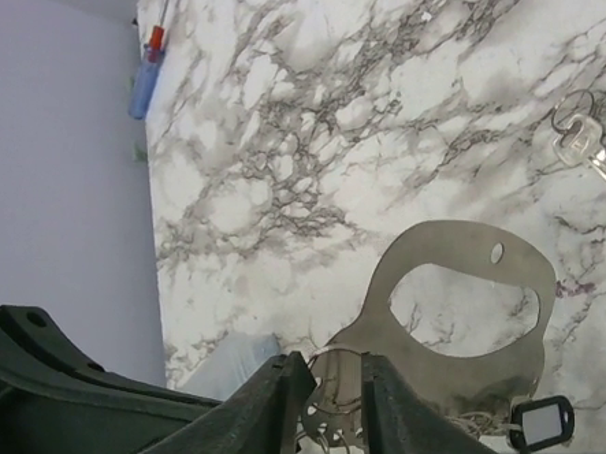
the loose key at (587, 148) side relative to gripper (left/right) = right
the loose key at (587, 148) approach depth from fingertips = 0.146 metres
